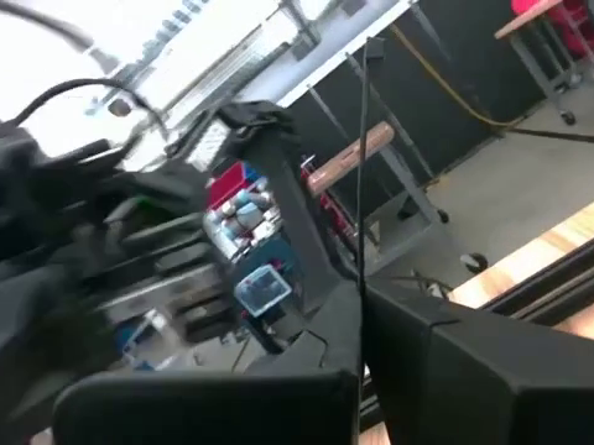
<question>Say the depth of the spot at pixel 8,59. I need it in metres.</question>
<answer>3.146 m.</answer>
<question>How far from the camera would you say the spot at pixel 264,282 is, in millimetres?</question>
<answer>2361 mm.</answer>
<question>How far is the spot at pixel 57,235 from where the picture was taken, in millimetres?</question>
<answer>191 mm.</answer>
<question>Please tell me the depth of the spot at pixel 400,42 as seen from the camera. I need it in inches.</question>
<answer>158.6 in.</answer>
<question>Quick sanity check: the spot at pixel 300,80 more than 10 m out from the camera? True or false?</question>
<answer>False.</answer>
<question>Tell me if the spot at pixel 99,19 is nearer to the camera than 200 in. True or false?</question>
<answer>True.</answer>
